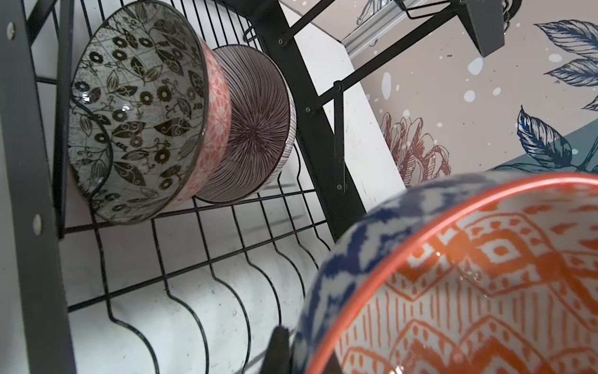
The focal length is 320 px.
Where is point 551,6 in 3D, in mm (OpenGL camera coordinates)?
(493, 330, -596)

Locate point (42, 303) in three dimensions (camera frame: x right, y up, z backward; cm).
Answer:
(-10.4, -4.4, -13.3)

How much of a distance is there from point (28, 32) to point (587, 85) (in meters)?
0.793

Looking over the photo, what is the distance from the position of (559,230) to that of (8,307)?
23.8 cm

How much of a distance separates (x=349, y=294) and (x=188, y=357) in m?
0.195

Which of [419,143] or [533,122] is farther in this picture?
[419,143]

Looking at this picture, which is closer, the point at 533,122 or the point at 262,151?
the point at 262,151

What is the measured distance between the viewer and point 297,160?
0.380m

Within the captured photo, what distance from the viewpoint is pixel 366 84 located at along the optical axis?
33.27 inches

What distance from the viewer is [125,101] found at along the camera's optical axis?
0.715 ft

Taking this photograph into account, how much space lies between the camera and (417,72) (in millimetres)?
760

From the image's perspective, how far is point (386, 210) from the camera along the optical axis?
7.8cm

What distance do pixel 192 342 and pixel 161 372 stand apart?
0.025m

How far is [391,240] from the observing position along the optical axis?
6.8 centimetres

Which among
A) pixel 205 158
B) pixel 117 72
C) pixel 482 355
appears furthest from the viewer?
pixel 117 72

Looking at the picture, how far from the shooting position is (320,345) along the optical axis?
0.224 feet

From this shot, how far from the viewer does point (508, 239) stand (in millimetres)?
111

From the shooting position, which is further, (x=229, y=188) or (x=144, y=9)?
(x=229, y=188)

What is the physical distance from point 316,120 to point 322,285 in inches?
12.57

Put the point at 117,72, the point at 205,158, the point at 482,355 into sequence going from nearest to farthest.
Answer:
the point at 482,355 < the point at 205,158 < the point at 117,72

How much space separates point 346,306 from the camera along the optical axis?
65 mm

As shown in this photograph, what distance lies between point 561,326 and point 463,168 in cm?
66.1

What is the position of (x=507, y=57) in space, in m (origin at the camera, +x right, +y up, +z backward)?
(0.433, 0.254, -0.646)
